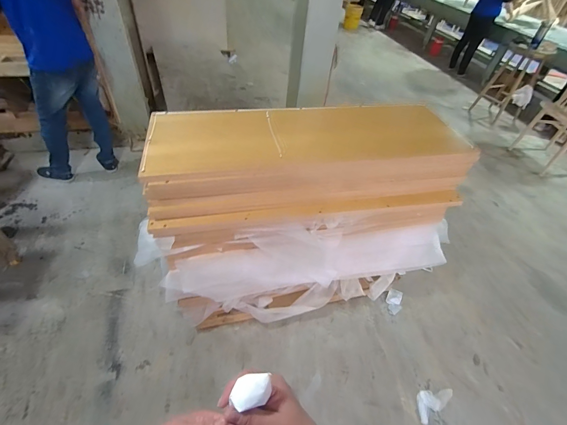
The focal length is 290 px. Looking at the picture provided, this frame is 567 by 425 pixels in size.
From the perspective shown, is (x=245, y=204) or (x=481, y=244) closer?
(x=245, y=204)

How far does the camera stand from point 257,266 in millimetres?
1207

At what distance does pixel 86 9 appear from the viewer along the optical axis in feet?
5.676

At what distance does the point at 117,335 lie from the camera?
1349 millimetres

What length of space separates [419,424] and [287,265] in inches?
33.94

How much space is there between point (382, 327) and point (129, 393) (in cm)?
118.9

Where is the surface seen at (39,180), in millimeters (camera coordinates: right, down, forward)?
(-1677, -220, 2006)

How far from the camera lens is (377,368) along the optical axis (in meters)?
1.358

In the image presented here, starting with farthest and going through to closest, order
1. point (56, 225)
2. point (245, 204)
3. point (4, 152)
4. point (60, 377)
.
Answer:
point (4, 152) > point (56, 225) > point (60, 377) > point (245, 204)

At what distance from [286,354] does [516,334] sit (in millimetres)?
1223

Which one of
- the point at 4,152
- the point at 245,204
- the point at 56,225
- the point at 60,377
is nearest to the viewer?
the point at 245,204

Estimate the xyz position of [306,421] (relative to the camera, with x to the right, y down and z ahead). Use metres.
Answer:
(0.028, 0.247, 0.344)

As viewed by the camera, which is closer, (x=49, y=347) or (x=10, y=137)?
(x=49, y=347)

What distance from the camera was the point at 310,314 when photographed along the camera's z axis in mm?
1515

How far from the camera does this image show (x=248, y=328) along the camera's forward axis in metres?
1.471

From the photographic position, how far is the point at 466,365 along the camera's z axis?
139.5 centimetres

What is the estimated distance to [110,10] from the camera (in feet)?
5.756

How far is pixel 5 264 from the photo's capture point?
1.493 m

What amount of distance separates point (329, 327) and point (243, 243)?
0.705 m

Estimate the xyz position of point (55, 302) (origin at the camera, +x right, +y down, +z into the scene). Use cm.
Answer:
(-111.7, 44.3, 142.6)

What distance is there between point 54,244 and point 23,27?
1.109 meters

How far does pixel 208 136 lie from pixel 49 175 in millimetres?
1632
